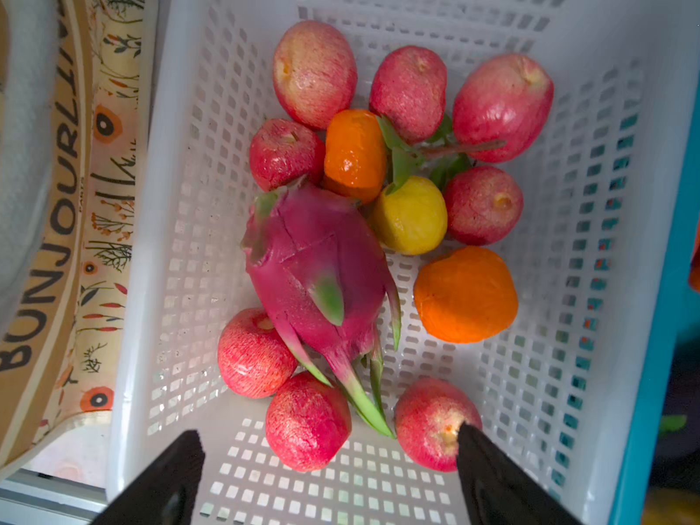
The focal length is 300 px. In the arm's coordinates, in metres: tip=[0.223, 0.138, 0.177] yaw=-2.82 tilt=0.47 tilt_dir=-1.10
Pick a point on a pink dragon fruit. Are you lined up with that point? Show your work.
Pink dragon fruit: at (316, 264)
Where the gripper would land: (333, 353)
Gap right in the image ≈ -0.009 m
Gap up in the image ≈ 0.057 m
Image right, in the arm's axes = (cos(yaw), sin(yaw)) = (cos(-2.82), sin(-2.82)) = (-0.949, -0.316)
Image up, in the arm's axes = (-sin(yaw), cos(yaw)) = (0.316, -0.949)
Move = gap right × image right + gap up × image up = -0.009 × (-0.949, -0.316) + 0.057 × (0.316, -0.949) = (0.027, -0.051) m
New position = tip + move = (0.223, 0.138) + (0.027, -0.051) = (0.250, 0.087) m
Distance to move = √(0.027² + (-0.051)²) = 0.058 m
Lined up (within 0.02 m)? 0.058 ≥ 0.02, so no
